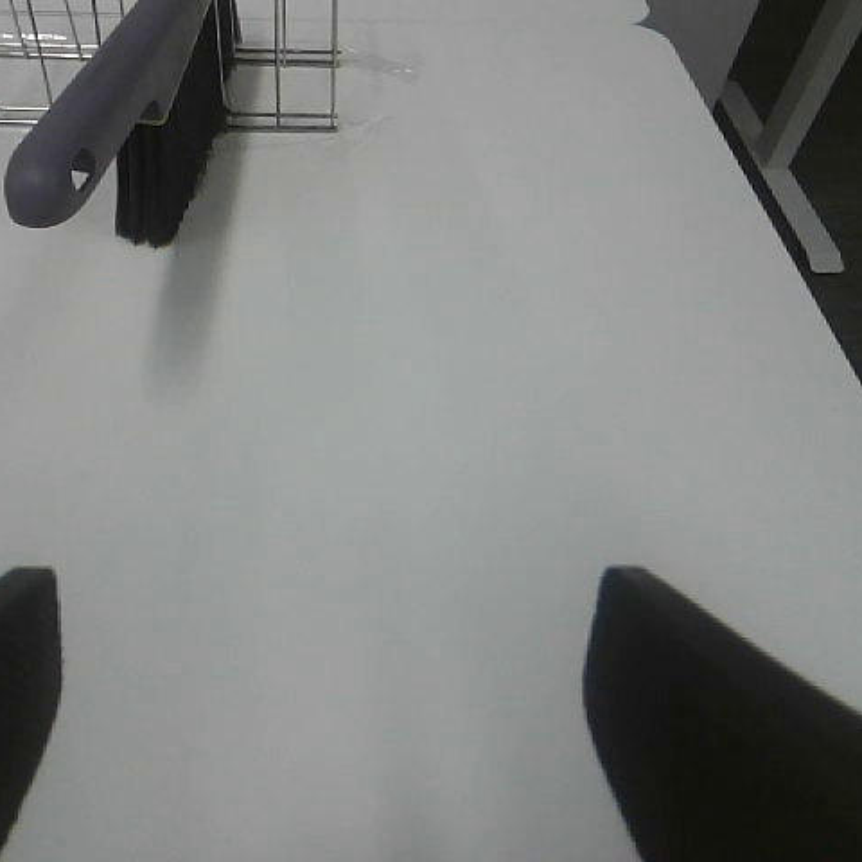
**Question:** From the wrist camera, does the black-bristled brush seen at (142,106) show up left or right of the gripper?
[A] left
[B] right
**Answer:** [A] left

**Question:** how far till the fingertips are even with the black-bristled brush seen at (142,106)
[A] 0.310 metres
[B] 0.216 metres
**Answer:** [A] 0.310 metres

